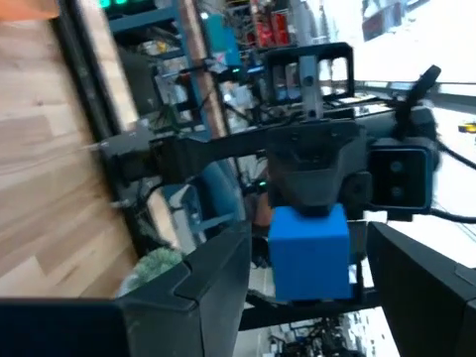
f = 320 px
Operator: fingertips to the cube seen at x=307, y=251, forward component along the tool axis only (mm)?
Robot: 9 millimeters.
